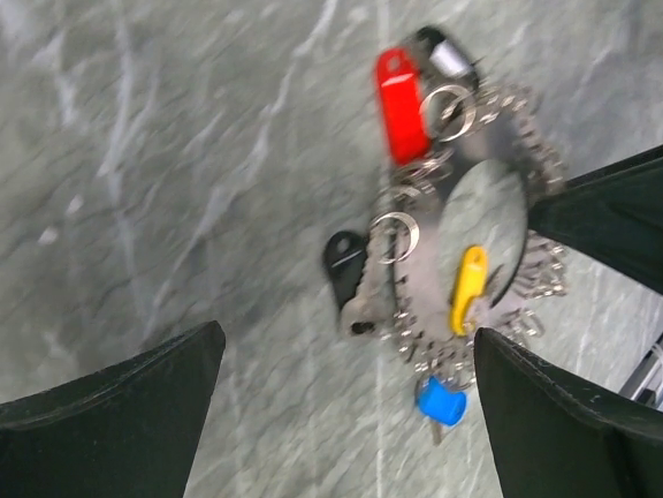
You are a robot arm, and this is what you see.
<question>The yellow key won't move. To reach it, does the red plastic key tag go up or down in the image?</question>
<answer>down</answer>
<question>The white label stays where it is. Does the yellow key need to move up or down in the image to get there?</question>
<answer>up</answer>
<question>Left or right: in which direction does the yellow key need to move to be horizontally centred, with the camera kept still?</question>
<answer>left</answer>
